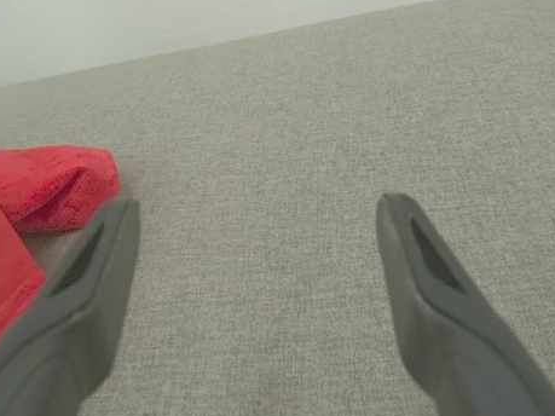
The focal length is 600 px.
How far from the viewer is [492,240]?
212 mm

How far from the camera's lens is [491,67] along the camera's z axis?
1.003 ft

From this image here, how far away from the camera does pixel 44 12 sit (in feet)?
2.054

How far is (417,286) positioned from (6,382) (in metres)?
0.058

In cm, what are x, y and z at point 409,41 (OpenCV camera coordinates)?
(8.1, -10.2, 35.8)

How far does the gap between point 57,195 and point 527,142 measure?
213mm

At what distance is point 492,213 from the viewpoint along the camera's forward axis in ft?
0.724

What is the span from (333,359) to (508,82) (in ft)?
0.572

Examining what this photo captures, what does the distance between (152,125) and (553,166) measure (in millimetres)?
213

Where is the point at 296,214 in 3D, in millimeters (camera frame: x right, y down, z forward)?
(8, 2, 246)

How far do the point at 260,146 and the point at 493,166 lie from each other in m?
0.111

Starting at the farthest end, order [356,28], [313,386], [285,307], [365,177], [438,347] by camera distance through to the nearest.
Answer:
[356,28], [365,177], [285,307], [313,386], [438,347]

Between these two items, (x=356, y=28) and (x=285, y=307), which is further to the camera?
(x=356, y=28)

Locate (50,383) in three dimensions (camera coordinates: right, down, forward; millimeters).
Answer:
(-30, 23, 78)

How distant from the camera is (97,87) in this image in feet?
1.383

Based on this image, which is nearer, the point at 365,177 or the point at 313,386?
the point at 313,386

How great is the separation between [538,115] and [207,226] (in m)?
0.154

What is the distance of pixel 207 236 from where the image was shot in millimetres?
249

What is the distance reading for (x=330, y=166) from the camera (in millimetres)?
266

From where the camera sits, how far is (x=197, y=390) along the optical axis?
195 mm

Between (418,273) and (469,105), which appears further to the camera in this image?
(469,105)

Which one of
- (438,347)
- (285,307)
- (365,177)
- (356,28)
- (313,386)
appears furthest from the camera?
(356,28)

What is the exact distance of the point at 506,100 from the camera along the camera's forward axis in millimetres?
275
